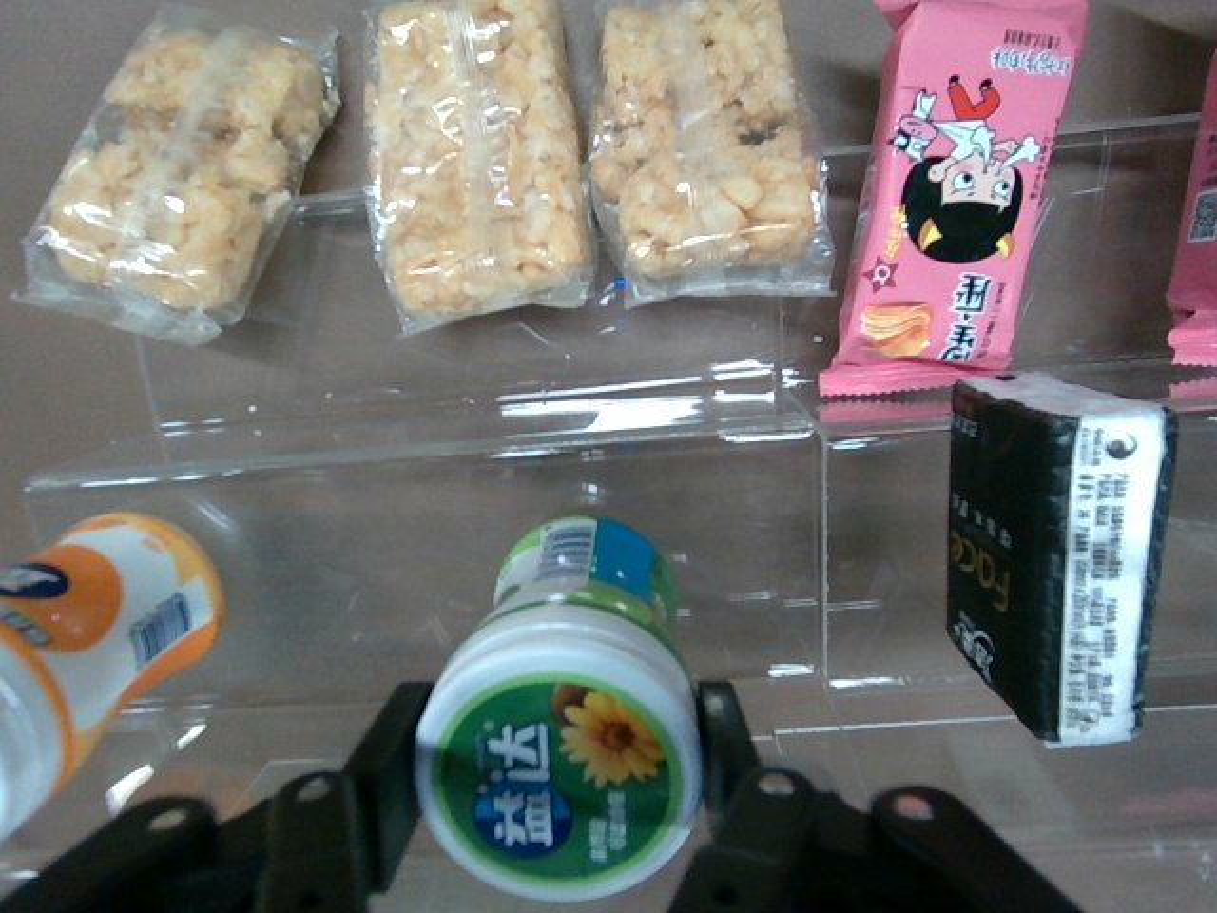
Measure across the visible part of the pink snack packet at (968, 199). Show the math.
Real size ≈ 4.8 cm
Edge pixels: (866, 184), (1038, 210)
Size in pixels = √((1038 − 866)² + (210 − 184)²) = 174 px
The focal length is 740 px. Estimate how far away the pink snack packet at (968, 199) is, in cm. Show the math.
Distance = focal length × real size / size in pixels = 740 × 4.8 / 174 = 20.4 cm
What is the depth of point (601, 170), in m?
0.234
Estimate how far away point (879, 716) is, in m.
0.285
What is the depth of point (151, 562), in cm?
19.5
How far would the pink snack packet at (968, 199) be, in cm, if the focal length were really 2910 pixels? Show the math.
Distance = focal length × real size / size in pixels = 2910 × 4.8 / 174 = 80.3 cm
